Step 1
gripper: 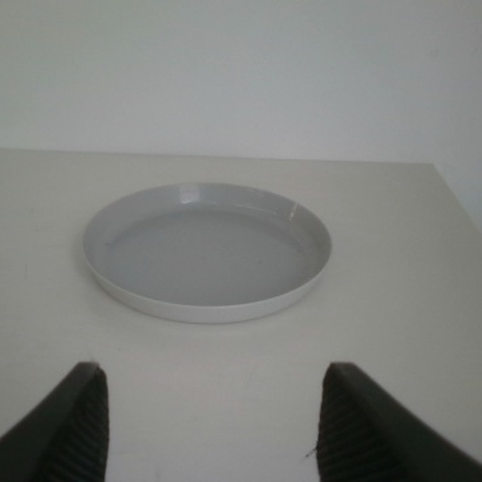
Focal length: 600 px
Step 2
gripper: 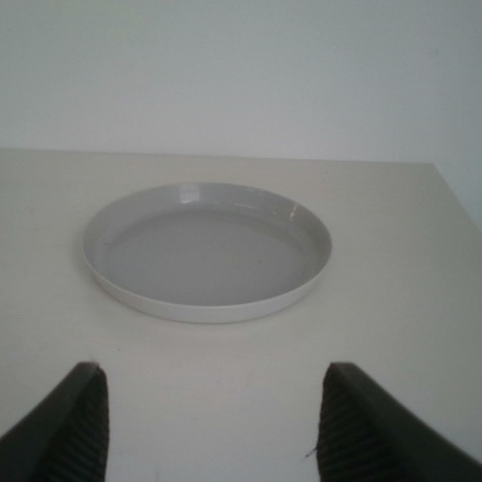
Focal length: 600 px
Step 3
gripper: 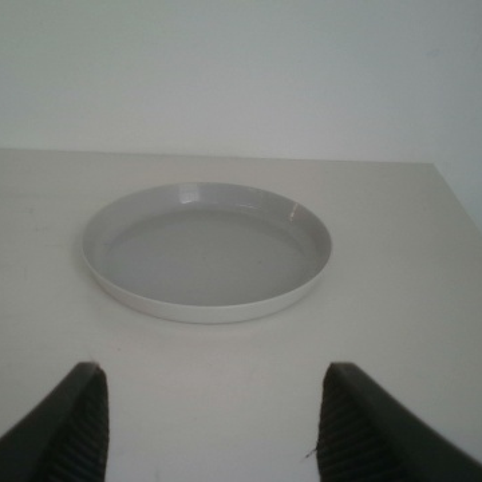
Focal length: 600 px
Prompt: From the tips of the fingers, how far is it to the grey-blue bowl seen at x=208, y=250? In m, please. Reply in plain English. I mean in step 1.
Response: The fingertips are 0.352 m from the grey-blue bowl seen at x=208, y=250.

